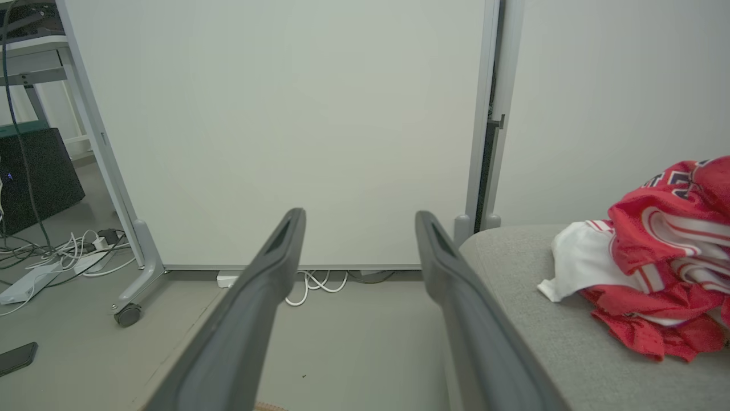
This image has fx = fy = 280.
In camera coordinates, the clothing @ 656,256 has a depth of 8.5 in.
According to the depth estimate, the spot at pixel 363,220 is 31.1 in from the camera.
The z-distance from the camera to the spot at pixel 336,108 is 26.3 in.
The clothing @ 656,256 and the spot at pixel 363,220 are 24.5 in apart.
